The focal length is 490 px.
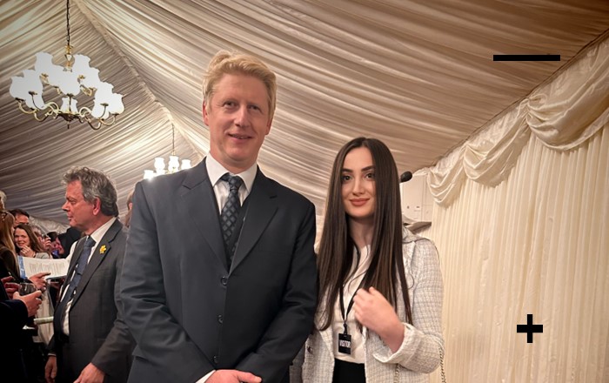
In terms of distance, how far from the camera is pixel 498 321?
112 inches

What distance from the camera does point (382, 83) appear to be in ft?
9.50

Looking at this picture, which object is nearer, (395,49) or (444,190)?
(395,49)

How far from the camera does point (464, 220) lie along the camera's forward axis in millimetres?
3869

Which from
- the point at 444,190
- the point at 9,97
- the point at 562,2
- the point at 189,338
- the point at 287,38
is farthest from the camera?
the point at 9,97

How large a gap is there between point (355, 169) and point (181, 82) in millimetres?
3848

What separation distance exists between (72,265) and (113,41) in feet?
13.4

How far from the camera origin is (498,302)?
9.44ft

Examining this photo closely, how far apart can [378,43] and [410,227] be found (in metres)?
3.21

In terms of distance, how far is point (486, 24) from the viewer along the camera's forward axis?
2008 millimetres

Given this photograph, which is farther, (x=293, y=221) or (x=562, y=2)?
(x=562, y=2)

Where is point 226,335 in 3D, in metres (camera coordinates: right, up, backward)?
(-0.20, -0.37, -1.27)

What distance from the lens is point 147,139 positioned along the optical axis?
8859 mm

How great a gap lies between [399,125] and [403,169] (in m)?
1.59

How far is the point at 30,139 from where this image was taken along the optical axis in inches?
284

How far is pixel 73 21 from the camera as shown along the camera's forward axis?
5305mm

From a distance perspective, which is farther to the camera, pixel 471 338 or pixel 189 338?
pixel 471 338

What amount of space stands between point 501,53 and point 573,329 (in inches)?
49.0

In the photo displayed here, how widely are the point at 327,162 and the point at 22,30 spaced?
3408mm

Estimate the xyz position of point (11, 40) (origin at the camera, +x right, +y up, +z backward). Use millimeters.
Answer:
(-3043, 1569, -5074)

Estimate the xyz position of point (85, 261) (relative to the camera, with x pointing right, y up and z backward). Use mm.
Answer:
(-1113, -356, -2482)

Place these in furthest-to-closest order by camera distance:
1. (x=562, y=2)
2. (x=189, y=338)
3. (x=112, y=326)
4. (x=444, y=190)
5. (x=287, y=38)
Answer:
1. (x=444, y=190)
2. (x=287, y=38)
3. (x=112, y=326)
4. (x=562, y=2)
5. (x=189, y=338)

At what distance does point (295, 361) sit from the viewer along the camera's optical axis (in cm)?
158
